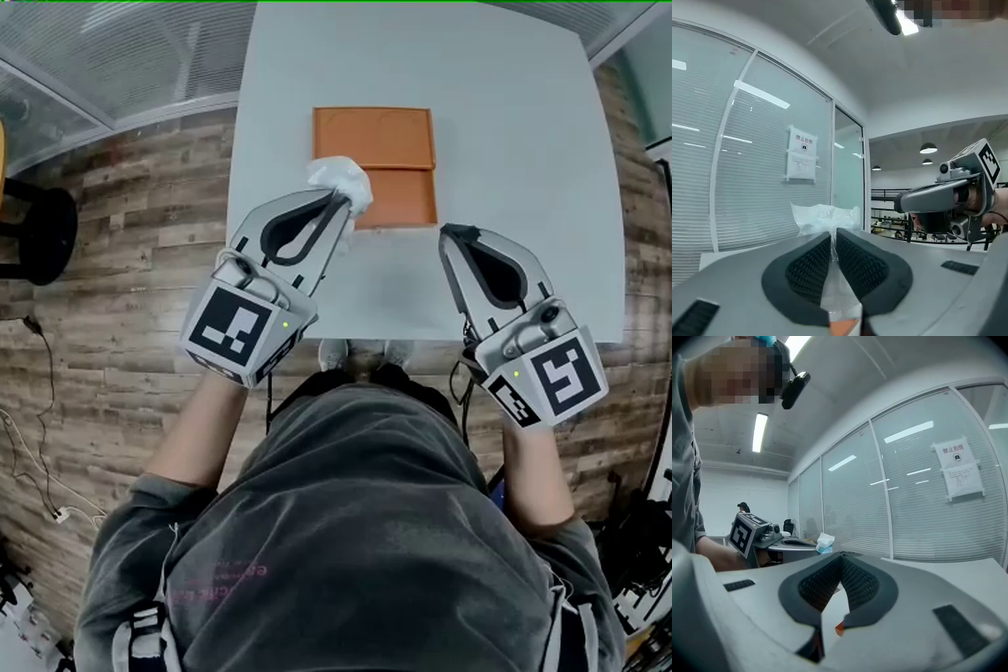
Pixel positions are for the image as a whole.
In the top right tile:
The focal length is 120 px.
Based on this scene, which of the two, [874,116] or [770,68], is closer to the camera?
[770,68]

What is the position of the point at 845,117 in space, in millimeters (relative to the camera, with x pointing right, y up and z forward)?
(91, 796, 1826)

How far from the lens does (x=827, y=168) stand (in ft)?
4.383

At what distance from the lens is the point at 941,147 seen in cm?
470.9

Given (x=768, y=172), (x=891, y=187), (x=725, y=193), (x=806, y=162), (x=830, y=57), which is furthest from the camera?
(x=891, y=187)

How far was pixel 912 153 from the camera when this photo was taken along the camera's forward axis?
17.418 feet

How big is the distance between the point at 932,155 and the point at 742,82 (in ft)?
21.988

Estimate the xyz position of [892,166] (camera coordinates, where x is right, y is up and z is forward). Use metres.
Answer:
(2.613, 0.078, 5.746)

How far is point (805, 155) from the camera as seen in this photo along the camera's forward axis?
1089 millimetres

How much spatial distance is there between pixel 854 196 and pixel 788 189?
1.099 metres

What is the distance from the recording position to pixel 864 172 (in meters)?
2.091

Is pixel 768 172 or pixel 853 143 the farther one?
pixel 853 143

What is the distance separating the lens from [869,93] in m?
2.361

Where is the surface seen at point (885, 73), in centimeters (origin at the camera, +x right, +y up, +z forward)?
(96.8, 199.1, 207.2)

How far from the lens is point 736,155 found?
64.1 cm

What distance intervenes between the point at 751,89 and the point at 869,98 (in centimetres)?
228.3

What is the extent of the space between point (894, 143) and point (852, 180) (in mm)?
4021

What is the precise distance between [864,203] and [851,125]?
52.18 inches

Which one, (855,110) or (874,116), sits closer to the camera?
(855,110)

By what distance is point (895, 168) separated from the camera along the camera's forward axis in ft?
18.504

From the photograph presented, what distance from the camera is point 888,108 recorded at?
2.064 meters

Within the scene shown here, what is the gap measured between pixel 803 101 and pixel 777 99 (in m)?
0.302

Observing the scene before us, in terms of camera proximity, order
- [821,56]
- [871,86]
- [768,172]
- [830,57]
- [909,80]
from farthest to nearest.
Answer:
[871,86]
[909,80]
[830,57]
[821,56]
[768,172]
